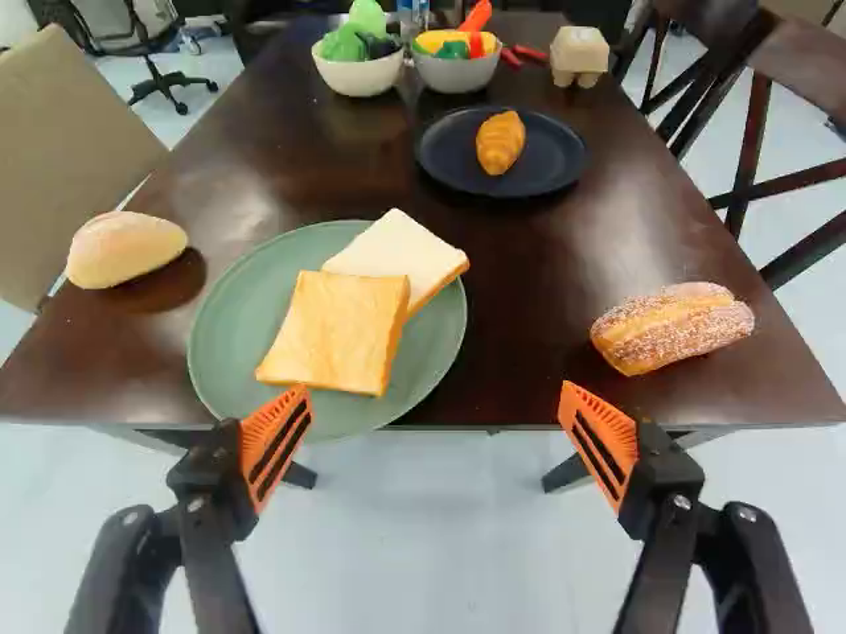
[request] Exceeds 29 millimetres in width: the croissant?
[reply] yes
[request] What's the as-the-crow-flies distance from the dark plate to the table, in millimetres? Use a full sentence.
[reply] The distance from the dark plate to the table is 210 millimetres.
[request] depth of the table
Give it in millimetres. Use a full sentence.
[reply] Measured from the camera, the table is 342 millimetres away.
